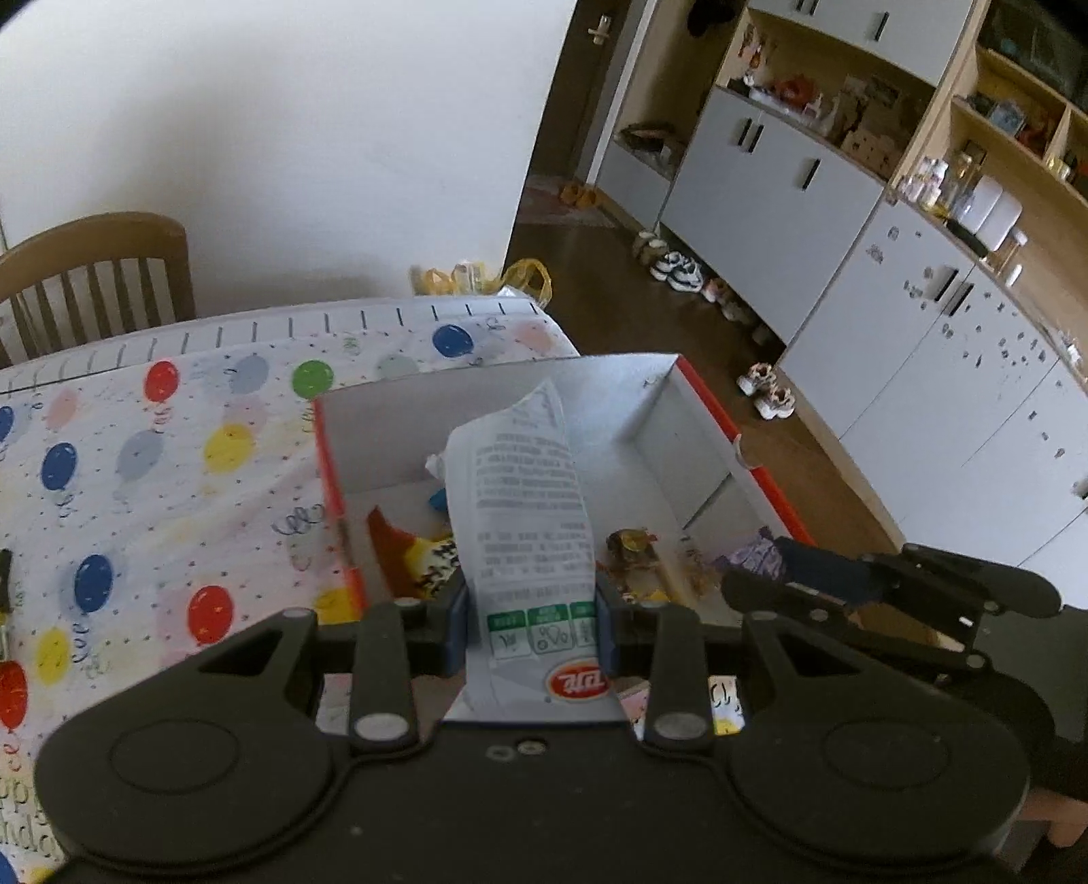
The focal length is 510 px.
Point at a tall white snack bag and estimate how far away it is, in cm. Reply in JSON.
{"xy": [528, 502], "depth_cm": 14.3}
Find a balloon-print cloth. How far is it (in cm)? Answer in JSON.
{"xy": [156, 476], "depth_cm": 31.9}
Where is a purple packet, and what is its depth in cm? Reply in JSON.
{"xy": [751, 555], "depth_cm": 20.2}
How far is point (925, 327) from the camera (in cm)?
125.3
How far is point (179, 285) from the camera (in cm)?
58.0
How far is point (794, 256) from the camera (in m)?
1.665
